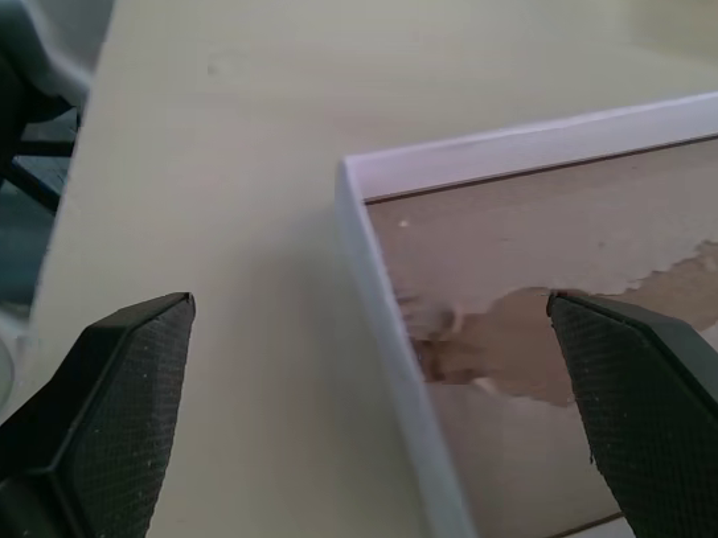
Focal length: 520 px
Which would the camera see as farther away: the spot at pixel (308, 282) or the spot at pixel (188, 317)?
(A) the spot at pixel (188, 317)
(B) the spot at pixel (308, 282)
Answer: (B) the spot at pixel (308, 282)
Determine the distance from the spot at pixel (639, 192) to the spot at pixel (697, 365).
(A) 4.3 in
(B) 6.1 in
Answer: (A) 4.3 in
How far does the spot at pixel (697, 365) lie from the point of view of this shot?
(A) 4.9 in
(B) 2.7 in
(C) 1.6 in
(D) 8.6 in
Answer: (B) 2.7 in
Pick the nearer of the spot at pixel (639, 192) and the spot at pixel (329, 294).
(A) the spot at pixel (329, 294)
(B) the spot at pixel (639, 192)
Answer: (A) the spot at pixel (329, 294)
How far into the scene is the spot at pixel (40, 327), counting from the camera?
(A) 4.9 in
(B) 7.9 in
Answer: (A) 4.9 in
